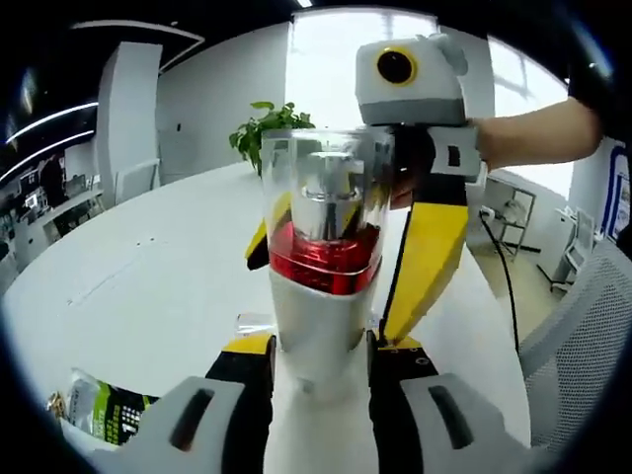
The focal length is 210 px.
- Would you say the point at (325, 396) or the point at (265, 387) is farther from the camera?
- It would be the point at (325, 396).
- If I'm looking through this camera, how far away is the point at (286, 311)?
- It's about 76 millimetres away.
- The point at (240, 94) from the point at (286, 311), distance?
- Estimated: 2844 millimetres.
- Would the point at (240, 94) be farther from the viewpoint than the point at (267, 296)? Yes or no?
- Yes
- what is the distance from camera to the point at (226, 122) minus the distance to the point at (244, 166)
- Just about 1048 millimetres.
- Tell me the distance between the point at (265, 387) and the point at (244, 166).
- About 1289 millimetres apart.
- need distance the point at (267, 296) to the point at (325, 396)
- Around 130 millimetres.
